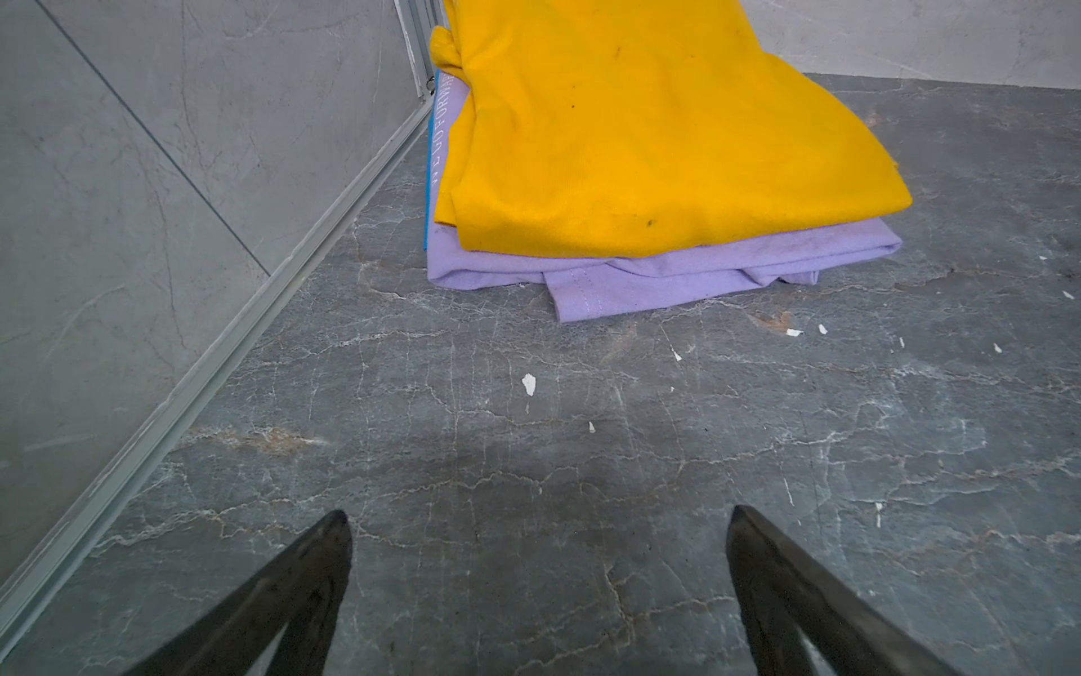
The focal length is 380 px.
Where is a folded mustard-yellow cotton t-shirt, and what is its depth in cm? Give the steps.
Location: (643, 129)
Edge pixels: (451, 128), (866, 128)
Apparent size = 866 - 451 = 415 px
True size ≈ 20.3 cm
Depth = focal length × true size / apparent size = 380 × 20.3 / 415 = 18.6 cm
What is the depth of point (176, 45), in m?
0.213
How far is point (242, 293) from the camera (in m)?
0.269
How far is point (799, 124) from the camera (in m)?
0.181
